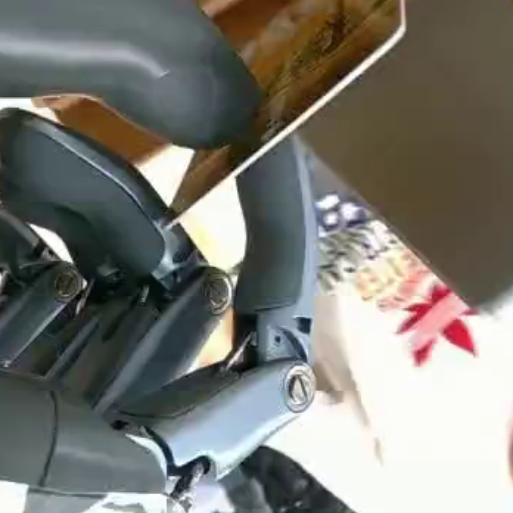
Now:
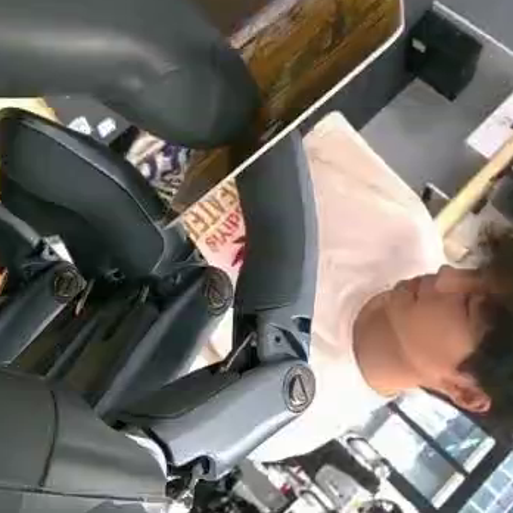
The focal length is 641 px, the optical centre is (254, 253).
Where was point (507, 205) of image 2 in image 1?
out of view
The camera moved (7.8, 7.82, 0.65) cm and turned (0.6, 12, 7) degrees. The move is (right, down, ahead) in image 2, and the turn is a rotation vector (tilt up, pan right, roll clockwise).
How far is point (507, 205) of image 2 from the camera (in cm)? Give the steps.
Same point in image 1: out of view, so can't triangulate
Estimated depth ≈ 304.3 cm
